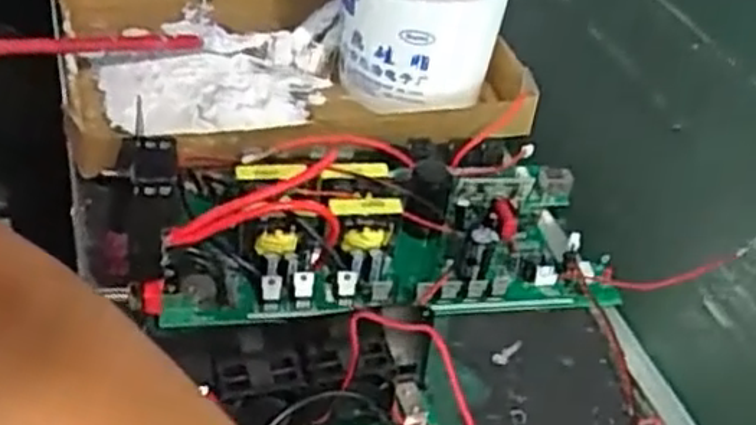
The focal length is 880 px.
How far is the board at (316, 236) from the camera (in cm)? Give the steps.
Endpoints: (87, 264), (610, 264)
Physical size ≈ 30.3 cm
Size in the image = 610 − 87 = 523 px
Distance from the camera = focal length × physical size ÷ size in the image = 880 × 30.3 ÷ 523 = 51.0 cm
